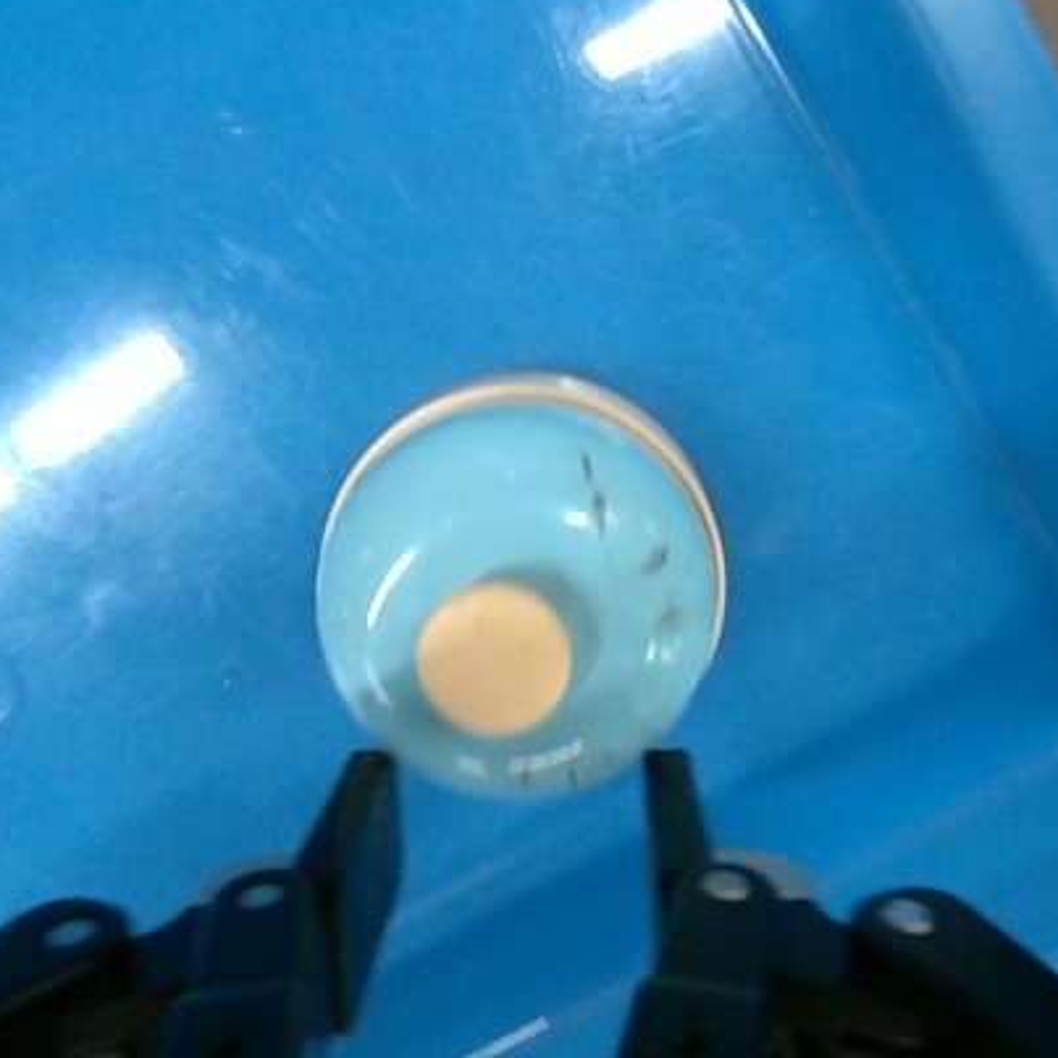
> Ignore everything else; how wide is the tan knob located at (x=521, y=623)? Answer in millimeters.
21 millimeters
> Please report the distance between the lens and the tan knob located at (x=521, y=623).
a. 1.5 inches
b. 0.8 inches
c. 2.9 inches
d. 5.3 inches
d
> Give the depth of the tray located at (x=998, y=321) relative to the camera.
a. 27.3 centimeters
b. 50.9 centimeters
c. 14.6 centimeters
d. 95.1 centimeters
c
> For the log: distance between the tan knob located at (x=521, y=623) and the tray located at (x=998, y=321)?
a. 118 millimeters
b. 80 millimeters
b
